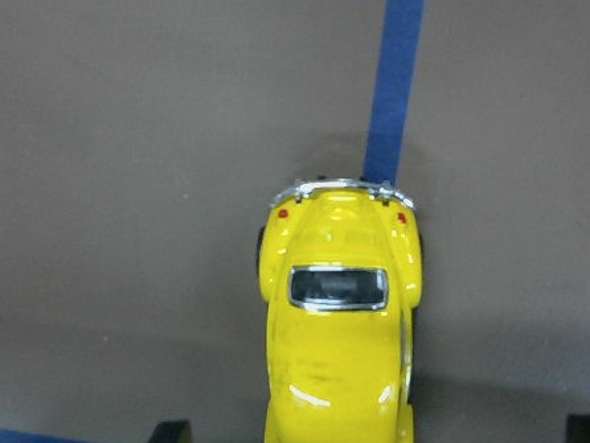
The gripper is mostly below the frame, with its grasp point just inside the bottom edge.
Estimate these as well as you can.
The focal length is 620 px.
What two moves in the plane at right angles to the fingers would put the TCP in line with the yellow beetle car located at (340, 242)? Roughly is fine.
Answer:
About 0.01 m to the left and 0.05 m up.
